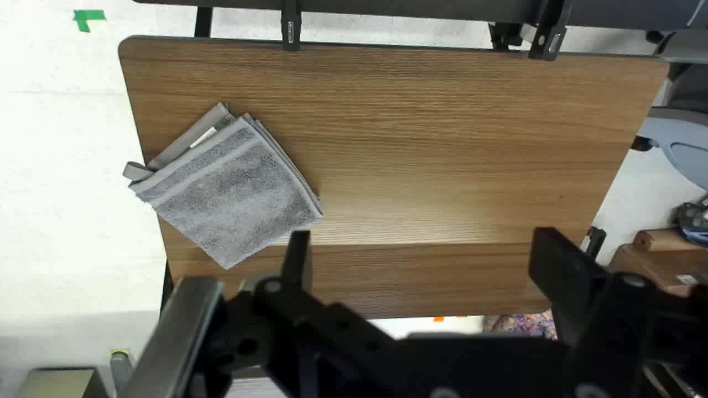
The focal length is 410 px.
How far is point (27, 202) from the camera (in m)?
1.244
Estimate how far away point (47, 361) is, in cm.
164.3
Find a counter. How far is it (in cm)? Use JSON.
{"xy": [442, 143], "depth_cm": 51.1}
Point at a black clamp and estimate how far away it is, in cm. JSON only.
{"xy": [291, 25], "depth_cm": 40.3}
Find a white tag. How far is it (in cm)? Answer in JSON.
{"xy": [204, 137], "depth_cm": 47.9}
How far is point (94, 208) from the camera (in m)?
1.274
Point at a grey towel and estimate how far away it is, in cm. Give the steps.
Position in the image: (237, 193)
Endpoints: (184, 133), (261, 249)
Span in pixels = √((261 - 184)² + (249 - 133)²) = 139 px
Real span ≈ 17.4 cm
Distance from the camera = focal length · real span / span in pixels = 410 · 17.4 / 139 = 51.3 cm
